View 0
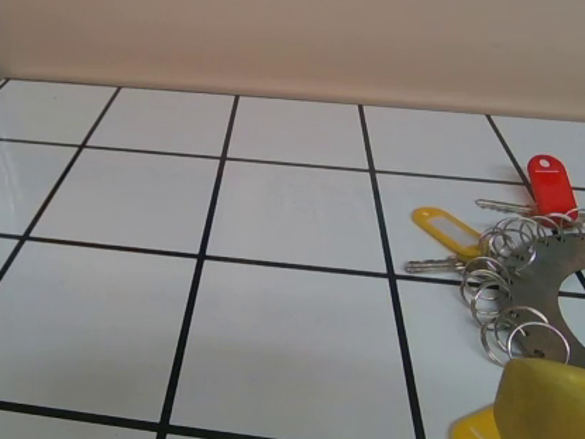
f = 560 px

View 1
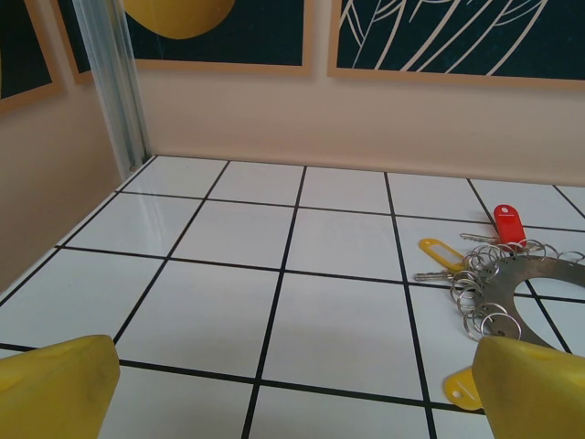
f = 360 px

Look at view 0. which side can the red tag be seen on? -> right
